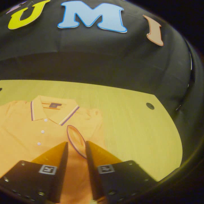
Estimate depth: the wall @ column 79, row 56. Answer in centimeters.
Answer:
36.8
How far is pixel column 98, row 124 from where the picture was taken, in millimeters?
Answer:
248
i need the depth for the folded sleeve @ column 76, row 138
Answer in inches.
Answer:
7.8
